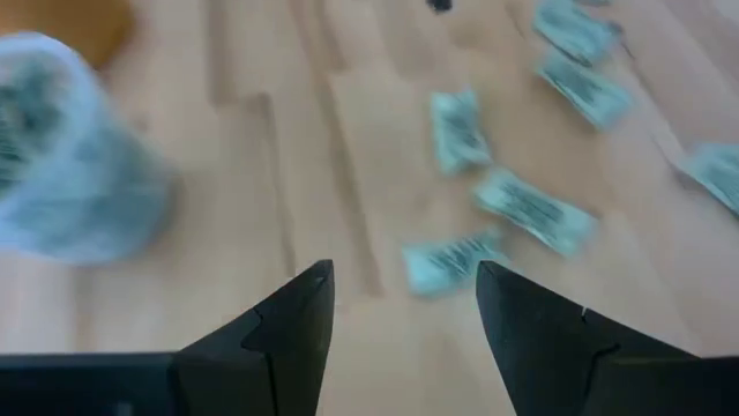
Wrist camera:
### remaining TCP advance to the orange mug? Answer in m.
0.207 m

### How far across, left or right, is the orange mug from the jaws? Answer in m.
left: 0.220 m

### For the tool to point directly at the orange mug, does it move up or down in the camera picture?
up

